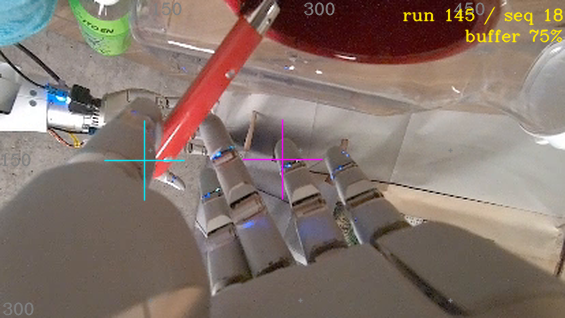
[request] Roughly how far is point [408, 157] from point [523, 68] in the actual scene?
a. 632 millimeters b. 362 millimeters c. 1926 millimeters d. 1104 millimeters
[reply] b.
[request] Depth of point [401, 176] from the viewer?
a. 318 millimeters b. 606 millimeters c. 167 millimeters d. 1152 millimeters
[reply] b.
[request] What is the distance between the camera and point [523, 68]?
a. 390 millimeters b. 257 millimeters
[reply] b.
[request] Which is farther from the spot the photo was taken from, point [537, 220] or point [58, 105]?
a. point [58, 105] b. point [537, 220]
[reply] b.
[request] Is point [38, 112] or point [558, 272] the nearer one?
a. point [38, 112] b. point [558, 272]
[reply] a.
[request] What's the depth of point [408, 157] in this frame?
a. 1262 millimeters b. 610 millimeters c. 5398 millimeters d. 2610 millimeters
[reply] b.
